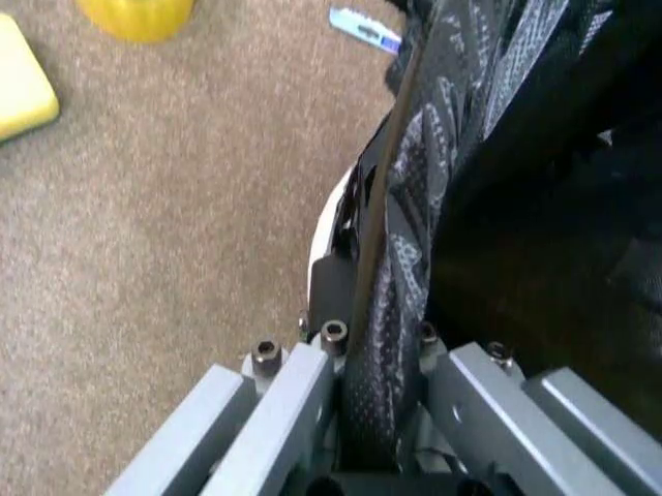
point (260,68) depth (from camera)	15 inches.
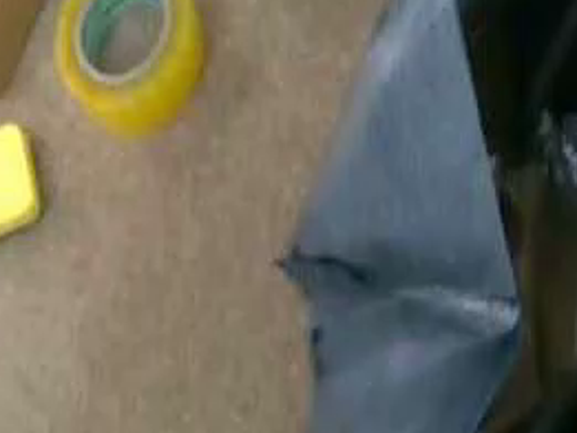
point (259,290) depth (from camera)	22 inches.
